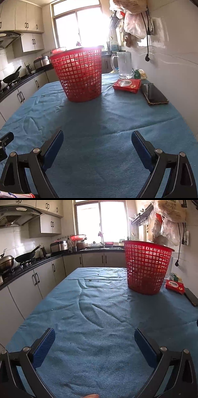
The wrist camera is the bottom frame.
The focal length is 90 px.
> Who's closer to the camera, the kitchen counter @ (19, 272) or the spot at (148, 306)?
a) the kitchen counter @ (19, 272)
b) the spot at (148, 306)
b) the spot at (148, 306)
> Who's closer to the camera, the spot at (62, 352) or the spot at (65, 275)?
a) the spot at (62, 352)
b) the spot at (65, 275)
a) the spot at (62, 352)
> Who's closer to the camera, the spot at (49, 255) or the blue cloth @ (95, 322)?
a) the blue cloth @ (95, 322)
b) the spot at (49, 255)
a) the blue cloth @ (95, 322)
